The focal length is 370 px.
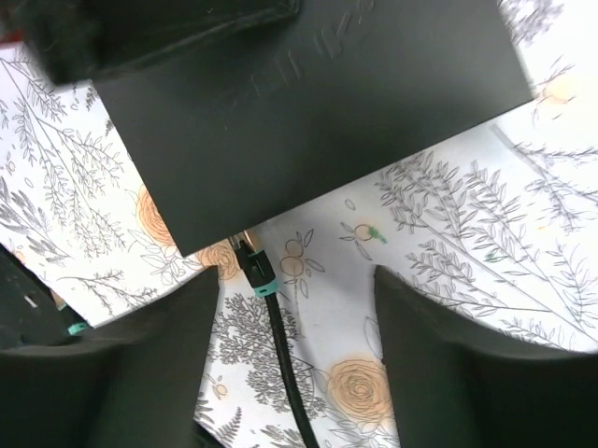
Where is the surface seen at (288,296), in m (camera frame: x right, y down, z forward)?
(-0.006, 0.036, 0.195)

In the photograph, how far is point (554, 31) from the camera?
0.425ft

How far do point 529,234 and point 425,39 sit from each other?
0.09 metres

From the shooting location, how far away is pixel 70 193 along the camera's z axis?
228mm

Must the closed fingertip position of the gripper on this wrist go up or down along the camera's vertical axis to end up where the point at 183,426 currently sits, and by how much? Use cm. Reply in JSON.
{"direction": "down", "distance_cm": 3.7}

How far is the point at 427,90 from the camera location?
0.411ft

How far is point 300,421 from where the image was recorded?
7.24 inches

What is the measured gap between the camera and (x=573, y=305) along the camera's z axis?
0.15 metres

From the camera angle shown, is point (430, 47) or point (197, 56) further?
point (197, 56)

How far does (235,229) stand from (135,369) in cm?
9.6

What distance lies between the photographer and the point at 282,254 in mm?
190

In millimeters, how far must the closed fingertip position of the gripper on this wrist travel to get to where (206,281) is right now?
38

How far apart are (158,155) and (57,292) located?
6.31 inches

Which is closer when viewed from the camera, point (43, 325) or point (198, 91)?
point (198, 91)

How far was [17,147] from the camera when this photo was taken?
23.2 centimetres

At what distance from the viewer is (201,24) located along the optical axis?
0.10 m

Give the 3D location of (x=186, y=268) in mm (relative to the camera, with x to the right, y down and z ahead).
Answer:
(-66, 23, 213)

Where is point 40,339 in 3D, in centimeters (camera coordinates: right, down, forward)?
(-20.1, 8.6, 28.1)

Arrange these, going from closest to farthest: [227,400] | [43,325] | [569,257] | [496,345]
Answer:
[496,345], [569,257], [227,400], [43,325]

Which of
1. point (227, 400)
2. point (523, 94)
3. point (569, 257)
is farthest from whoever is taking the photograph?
point (227, 400)

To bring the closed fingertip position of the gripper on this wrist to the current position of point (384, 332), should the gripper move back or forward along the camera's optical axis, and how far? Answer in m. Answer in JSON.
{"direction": "back", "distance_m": 0.022}

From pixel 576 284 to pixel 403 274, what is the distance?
0.226ft

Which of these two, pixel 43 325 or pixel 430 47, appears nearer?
pixel 430 47

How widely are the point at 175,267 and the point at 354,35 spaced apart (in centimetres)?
15.6

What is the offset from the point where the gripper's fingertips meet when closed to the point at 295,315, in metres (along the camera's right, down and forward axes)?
(-0.001, 0.027, 0.048)

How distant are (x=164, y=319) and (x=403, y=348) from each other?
0.216ft

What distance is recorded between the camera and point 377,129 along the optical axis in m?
0.13
